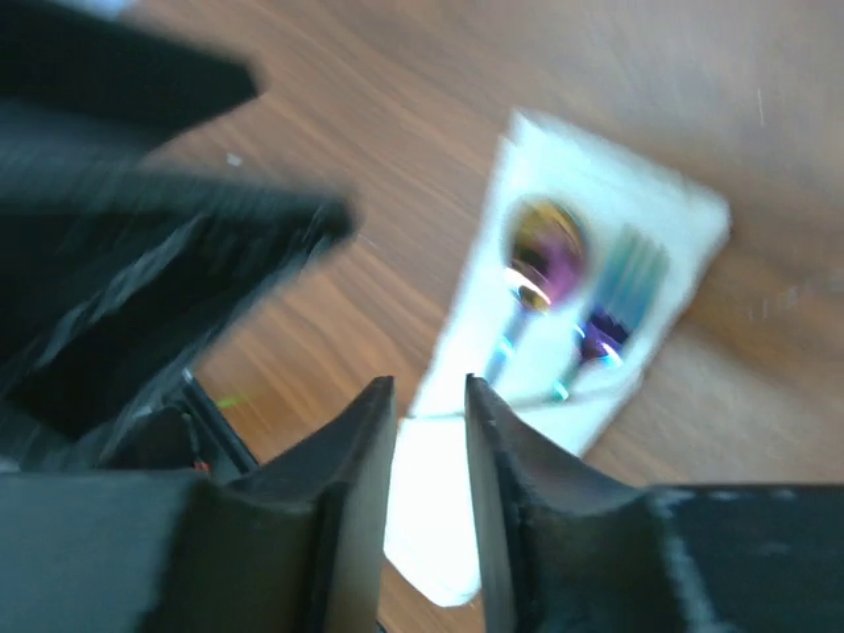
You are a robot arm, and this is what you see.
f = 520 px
Input: Gripper pointing at the fork near (637, 267) with under 5 centimeters of offset from its axis? True or false?
Output: False
Input: How far forward along the gripper's pointing direction does the spoon near (546, 264) sit relative to the gripper's fingertips? Use a full sentence.
Output: In the pointing direction, the distance still to close between the jaws and the spoon near (546, 264) is 8 centimeters.
Input: How far are the gripper fingertips from the cloth near (613, 187)? Use a full sentence.
Output: The gap between the jaw tips and the cloth near (613, 187) is about 11 centimeters.
